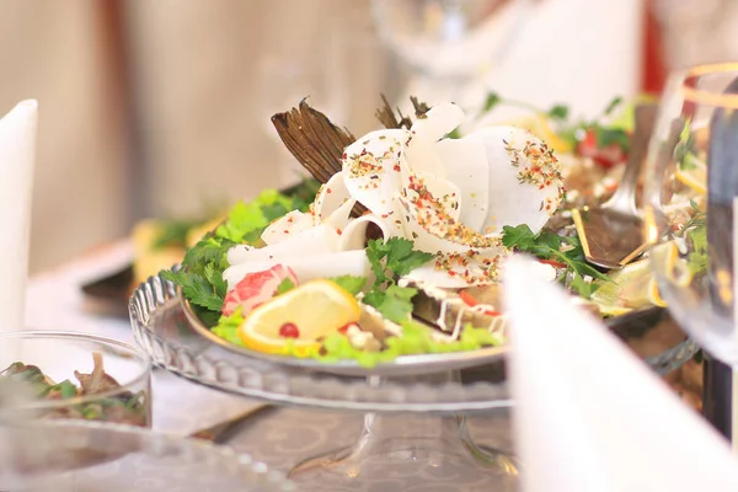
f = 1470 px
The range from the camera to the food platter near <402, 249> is 80 cm.
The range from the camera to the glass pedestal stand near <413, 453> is 85 cm.
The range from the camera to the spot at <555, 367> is 63 cm.
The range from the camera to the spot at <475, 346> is 73 cm.
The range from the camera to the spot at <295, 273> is 80 cm.
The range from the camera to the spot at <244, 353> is 74 cm.
